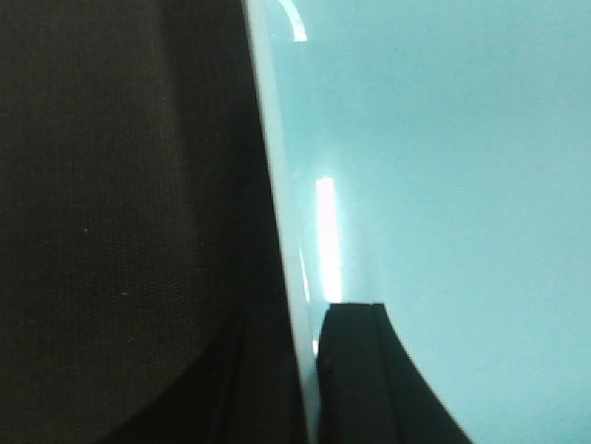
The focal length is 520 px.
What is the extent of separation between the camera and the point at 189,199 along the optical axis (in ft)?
0.753

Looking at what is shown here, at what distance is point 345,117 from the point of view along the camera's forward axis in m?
0.213

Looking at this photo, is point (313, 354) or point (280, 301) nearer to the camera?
point (313, 354)

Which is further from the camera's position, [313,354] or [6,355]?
[6,355]

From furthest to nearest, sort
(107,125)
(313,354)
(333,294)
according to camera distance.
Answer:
(107,125)
(333,294)
(313,354)

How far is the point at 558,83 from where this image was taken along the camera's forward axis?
0.726 ft

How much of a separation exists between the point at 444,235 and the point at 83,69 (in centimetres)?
17.4

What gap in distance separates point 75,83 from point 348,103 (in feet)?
0.404

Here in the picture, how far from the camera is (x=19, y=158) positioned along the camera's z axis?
0.226 meters

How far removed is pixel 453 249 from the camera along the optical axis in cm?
20.8

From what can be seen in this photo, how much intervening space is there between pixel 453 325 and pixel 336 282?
49 millimetres

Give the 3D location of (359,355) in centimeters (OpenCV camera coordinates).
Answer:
(1.1, 2.3, 9.2)

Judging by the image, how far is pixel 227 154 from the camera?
0.230 metres

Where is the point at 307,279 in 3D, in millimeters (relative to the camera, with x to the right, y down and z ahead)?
(4, 22, 204)

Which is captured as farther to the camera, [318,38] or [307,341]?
[318,38]

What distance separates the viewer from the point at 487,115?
0.217 meters

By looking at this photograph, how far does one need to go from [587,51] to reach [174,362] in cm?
22.3

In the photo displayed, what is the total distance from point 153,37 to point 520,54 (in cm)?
16.4

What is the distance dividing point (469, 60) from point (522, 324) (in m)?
0.111

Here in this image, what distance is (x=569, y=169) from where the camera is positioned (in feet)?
0.719

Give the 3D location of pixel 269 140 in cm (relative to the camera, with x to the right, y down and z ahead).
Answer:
(-0.7, -2.1, 13.6)

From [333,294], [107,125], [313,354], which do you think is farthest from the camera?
[107,125]

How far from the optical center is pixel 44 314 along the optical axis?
0.721 feet
